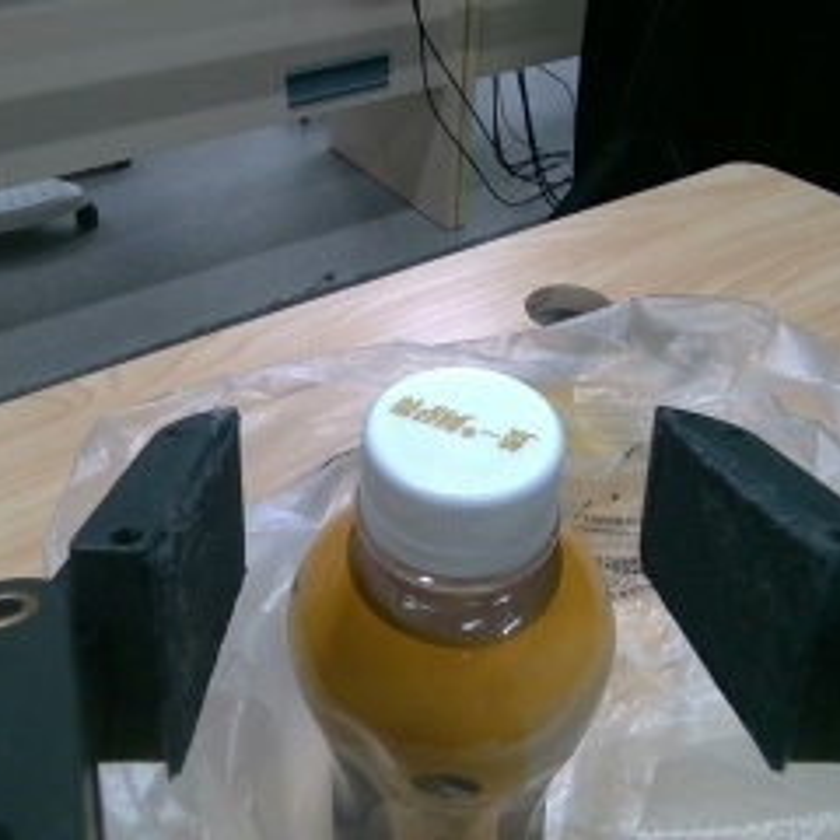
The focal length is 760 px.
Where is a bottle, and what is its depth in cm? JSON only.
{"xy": [449, 614], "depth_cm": 11.5}
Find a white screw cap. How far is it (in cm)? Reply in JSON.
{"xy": [463, 432], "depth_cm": 11.1}
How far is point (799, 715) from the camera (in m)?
0.07
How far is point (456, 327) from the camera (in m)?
0.42
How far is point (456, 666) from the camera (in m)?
0.12
